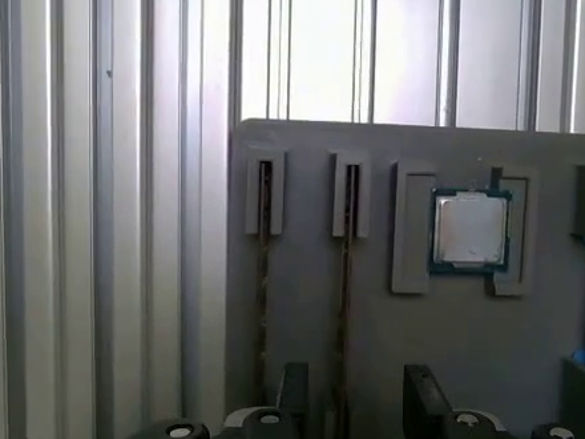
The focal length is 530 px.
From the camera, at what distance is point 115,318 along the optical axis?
248 millimetres

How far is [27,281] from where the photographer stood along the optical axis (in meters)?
0.246

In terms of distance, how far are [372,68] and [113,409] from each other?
0.658 feet

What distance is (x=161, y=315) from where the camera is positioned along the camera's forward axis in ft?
0.813

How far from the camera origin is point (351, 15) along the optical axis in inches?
9.38

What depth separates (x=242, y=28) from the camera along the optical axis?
0.239m

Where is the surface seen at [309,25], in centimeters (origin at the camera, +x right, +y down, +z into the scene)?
(0.8, -8.8, 23.9)

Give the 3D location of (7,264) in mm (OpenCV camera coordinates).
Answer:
(-130, 20, 246)

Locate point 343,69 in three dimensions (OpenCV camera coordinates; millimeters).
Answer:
(24, -69, 240)

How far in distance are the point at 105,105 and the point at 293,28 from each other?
0.302 feet

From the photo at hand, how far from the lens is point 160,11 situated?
23.8 cm

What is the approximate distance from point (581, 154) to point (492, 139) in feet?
0.142

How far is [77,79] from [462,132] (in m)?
0.175

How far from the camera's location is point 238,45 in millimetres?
239

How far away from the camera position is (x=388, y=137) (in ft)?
0.767

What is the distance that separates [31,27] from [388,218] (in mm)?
181

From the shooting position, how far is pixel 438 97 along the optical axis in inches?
9.48

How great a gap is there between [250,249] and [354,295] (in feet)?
0.169
